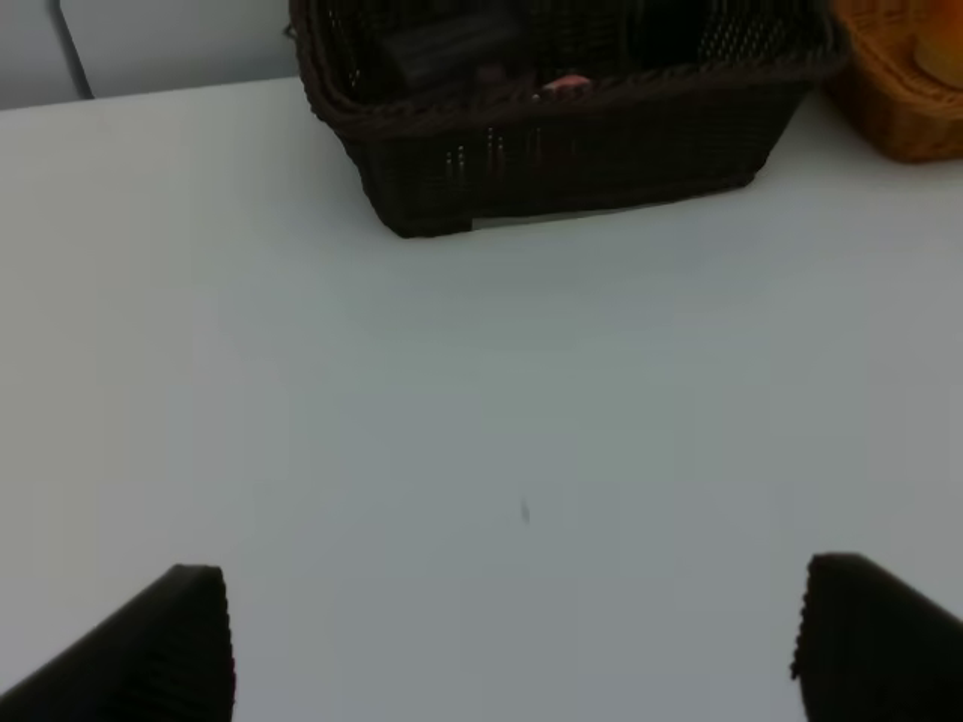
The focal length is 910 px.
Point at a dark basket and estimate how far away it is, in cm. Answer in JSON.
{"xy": [572, 143], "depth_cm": 51.3}
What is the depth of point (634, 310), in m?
0.517
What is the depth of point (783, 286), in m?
0.528
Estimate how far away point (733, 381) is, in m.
0.483
